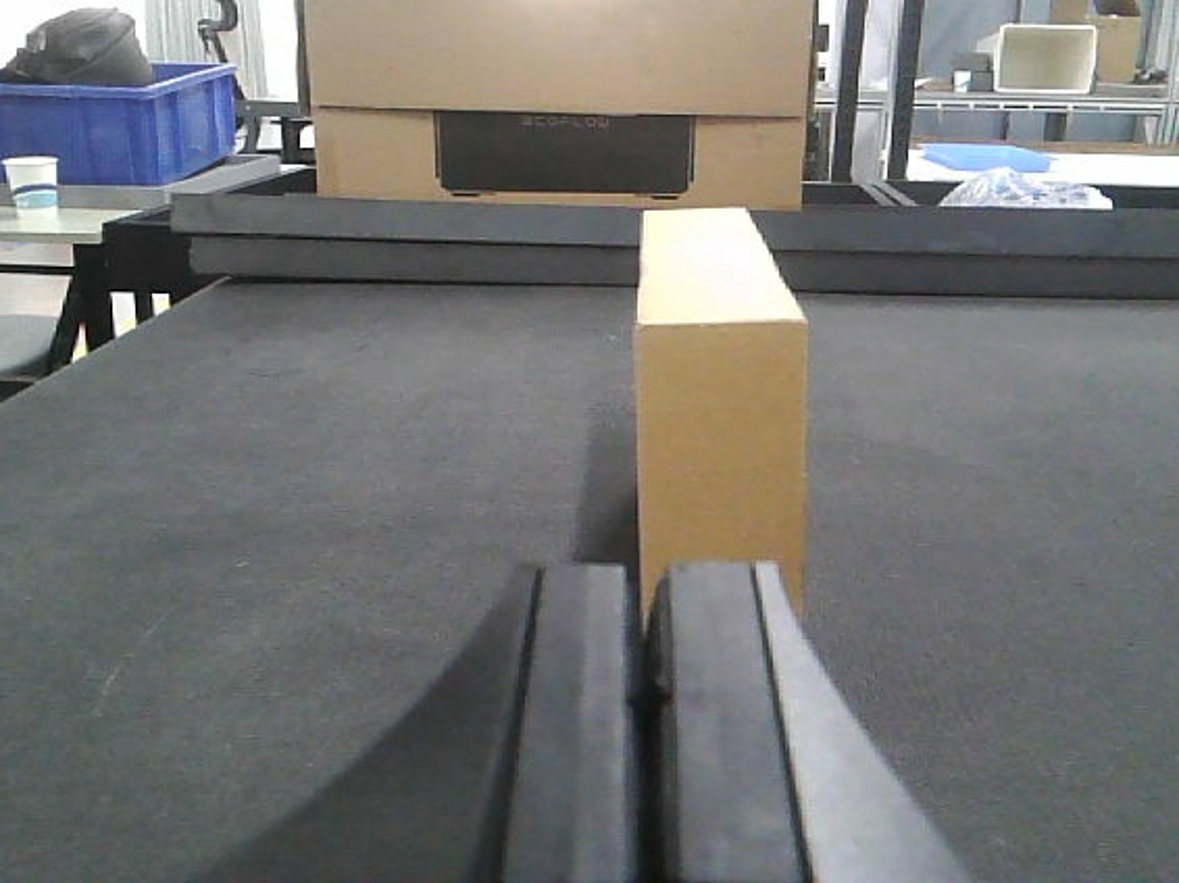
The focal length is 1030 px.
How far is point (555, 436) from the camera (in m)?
0.634
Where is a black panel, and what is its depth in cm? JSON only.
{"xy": [567, 155], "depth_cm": 100.3}
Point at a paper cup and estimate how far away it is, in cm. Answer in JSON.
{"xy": [28, 180], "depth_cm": 146.1}
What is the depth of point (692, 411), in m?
0.331
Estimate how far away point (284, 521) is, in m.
0.519
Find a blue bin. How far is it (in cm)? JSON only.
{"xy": [113, 111], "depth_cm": 158.2}
